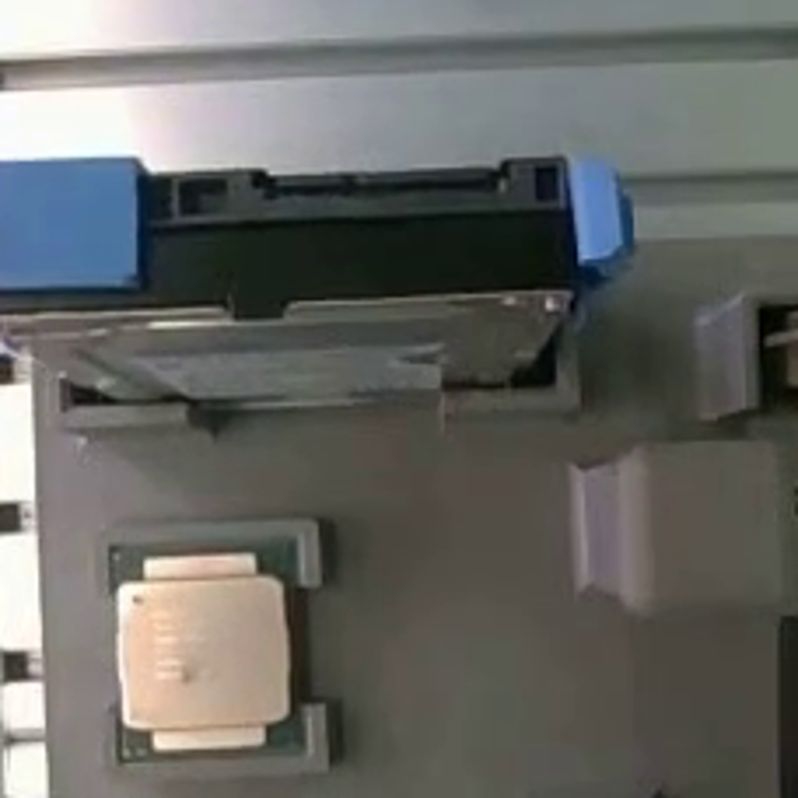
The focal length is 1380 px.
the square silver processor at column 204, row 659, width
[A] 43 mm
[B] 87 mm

[A]

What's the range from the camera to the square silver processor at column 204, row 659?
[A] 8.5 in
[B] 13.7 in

[B]

